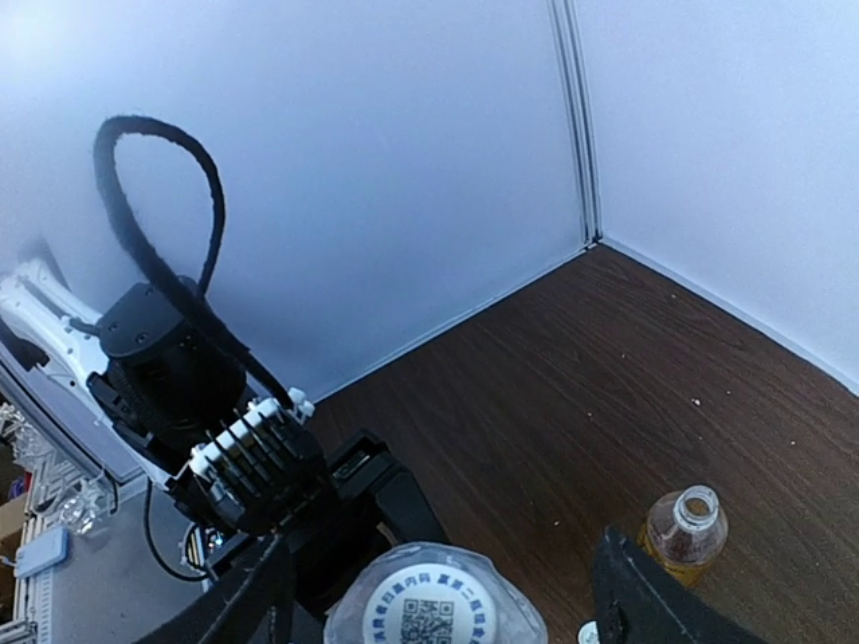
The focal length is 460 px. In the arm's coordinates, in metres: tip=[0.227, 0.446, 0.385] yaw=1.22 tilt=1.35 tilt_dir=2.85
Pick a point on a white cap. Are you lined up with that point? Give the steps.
White cap: at (431, 600)
Spot straight below the gripper: (473, 605)
Offset right in the picture ≈ -0.012 m
Offset up in the picture ≈ 0.002 m
Picture right, in the arm's axes = (cos(yaw), sin(yaw)) = (cos(1.22), sin(1.22)) = (0.344, 0.939)
Picture up, in the arm's axes = (-sin(yaw), cos(yaw)) = (-0.939, 0.344)
Move = offset right * picture right + offset up * picture up = -0.012 * (0.344, 0.939) + 0.002 * (-0.939, 0.344) = (-0.006, -0.011) m
Goal = tip + move = (0.227, 0.446) + (-0.006, -0.011) = (0.221, 0.435) m
Length of the move = sqrt((-0.006)^2 + (-0.011)^2) = 0.013 m
Lined up (within 0.02 m)? 0.013 < 0.02, so yes
